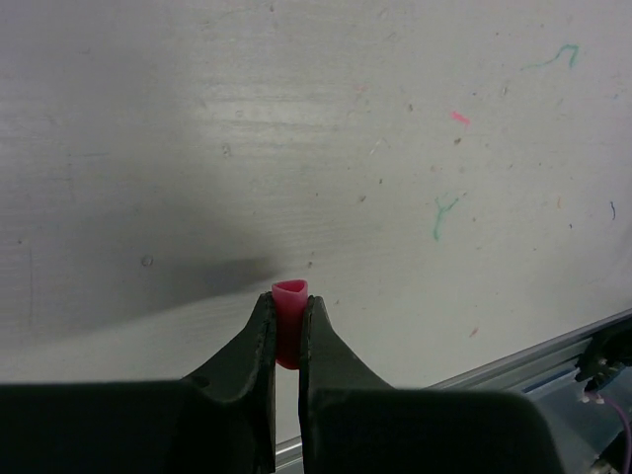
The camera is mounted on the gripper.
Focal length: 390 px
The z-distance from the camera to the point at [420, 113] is 15.2 centimetres.
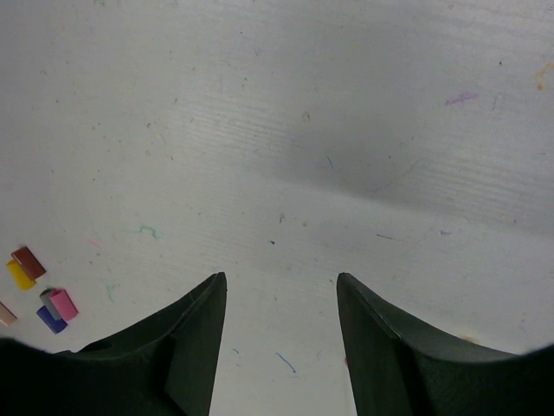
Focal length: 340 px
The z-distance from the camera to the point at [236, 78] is 18.3 centimetres.
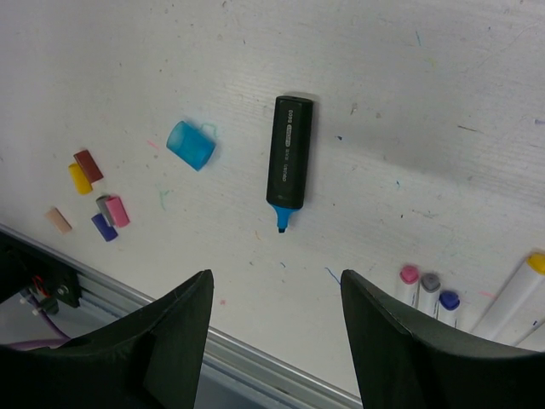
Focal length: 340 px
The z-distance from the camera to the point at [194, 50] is 22.4 centimetres.
